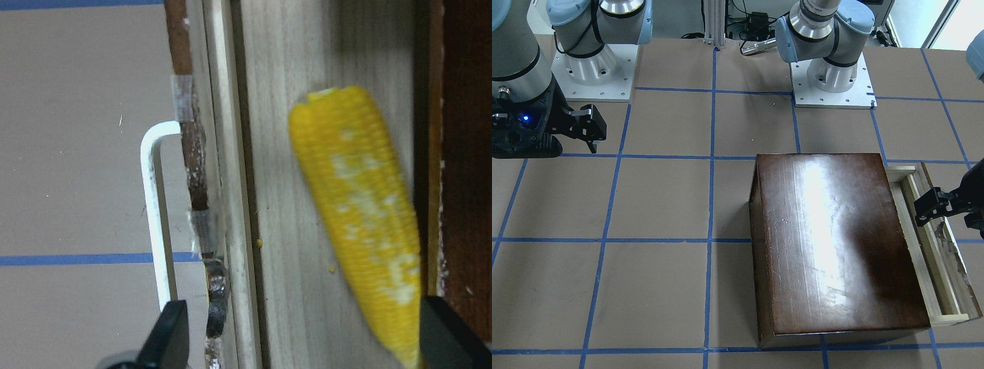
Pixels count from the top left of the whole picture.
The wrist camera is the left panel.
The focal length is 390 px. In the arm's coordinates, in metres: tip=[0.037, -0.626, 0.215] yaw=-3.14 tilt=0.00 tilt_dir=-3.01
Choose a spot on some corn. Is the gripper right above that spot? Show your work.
Corn: at (362, 215)
Where the gripper would land: (291, 245)
Gap right in the picture ≈ 0.036 m
Gap up in the picture ≈ 0.025 m
Picture right, in the arm's axes = (cos(yaw), sin(yaw)) = (cos(-3.14), sin(-3.14)) = (-1.000, -0.002)
Picture up, in the arm's axes = (-sin(yaw), cos(yaw)) = (0.002, -1.000)
Move = gap right × picture right + gap up × picture up = 0.036 × (-1.000, -0.002) + 0.025 × (0.002, -1.000) = (-0.036, -0.025) m
Goal = tip + move = (0.037, -0.626) + (-0.036, -0.025) = (0.001, -0.651) m
Length of the move = √((-0.036)² + (-0.025)²) = 0.044 m
Lined up (within 0.02 m)? 0.044 ≥ 0.02, so no
